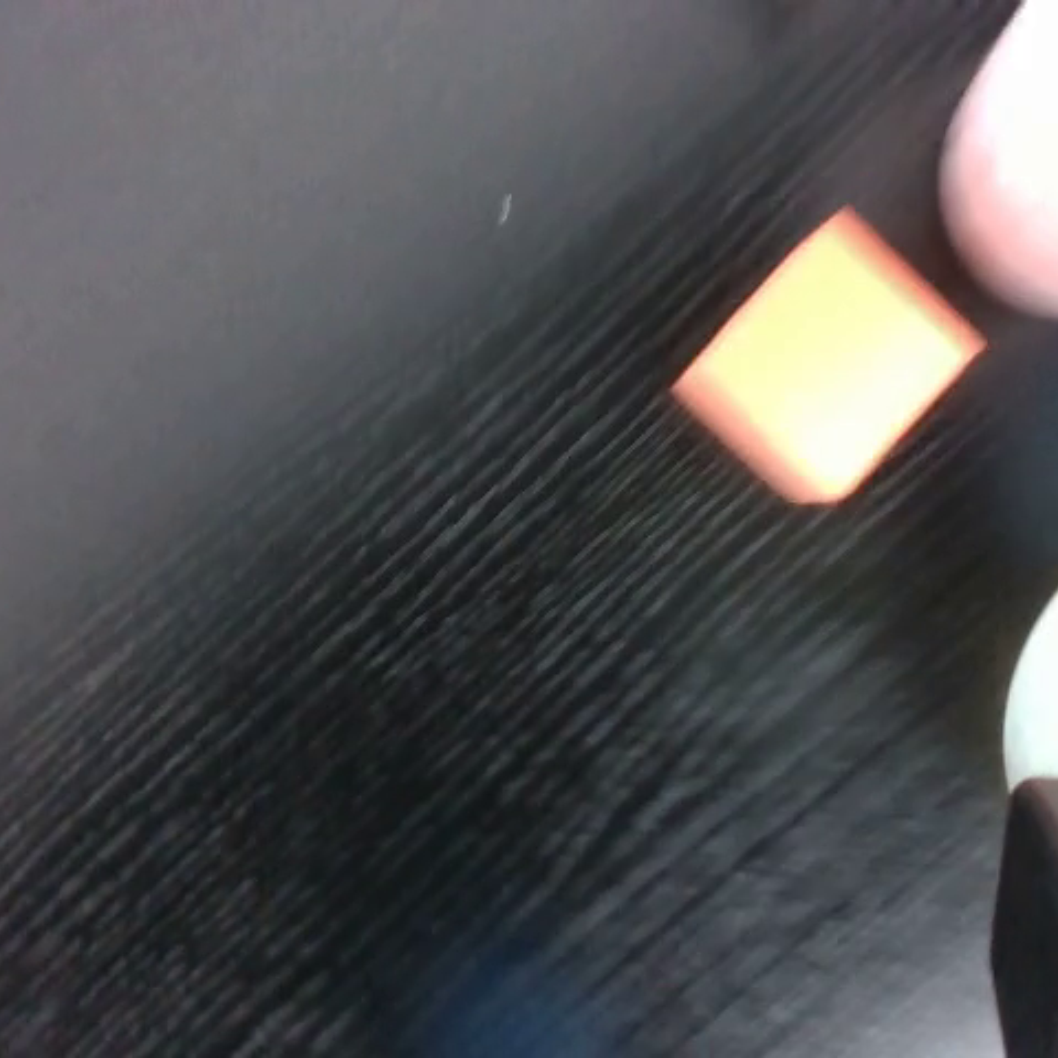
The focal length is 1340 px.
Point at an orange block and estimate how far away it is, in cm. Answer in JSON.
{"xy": [845, 347], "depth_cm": 25.3}
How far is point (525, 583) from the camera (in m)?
0.30
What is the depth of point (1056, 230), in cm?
22.5
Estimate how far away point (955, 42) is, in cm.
30.1
